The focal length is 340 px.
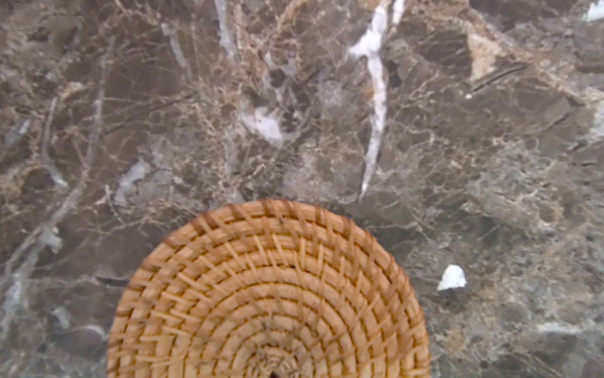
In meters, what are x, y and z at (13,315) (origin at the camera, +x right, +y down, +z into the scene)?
(-0.093, 0.039, 0.112)

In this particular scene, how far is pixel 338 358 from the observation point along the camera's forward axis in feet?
0.354

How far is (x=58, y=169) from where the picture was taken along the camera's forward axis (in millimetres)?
115

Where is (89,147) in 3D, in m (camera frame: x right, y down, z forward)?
(-0.068, -0.012, 0.115)

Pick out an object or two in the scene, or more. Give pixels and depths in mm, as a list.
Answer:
- woven rattan coaster [269, 360]: 108 mm

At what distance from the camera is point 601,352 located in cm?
11.4

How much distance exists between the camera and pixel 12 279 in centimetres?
11.3

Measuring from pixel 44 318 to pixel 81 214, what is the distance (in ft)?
0.112

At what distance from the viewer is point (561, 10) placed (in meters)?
0.122

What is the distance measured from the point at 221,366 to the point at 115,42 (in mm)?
104

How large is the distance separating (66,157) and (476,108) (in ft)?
0.454

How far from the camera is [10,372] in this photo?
11.1cm

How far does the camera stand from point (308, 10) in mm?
120

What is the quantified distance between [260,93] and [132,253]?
6.5cm

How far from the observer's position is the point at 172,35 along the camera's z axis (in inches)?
4.65
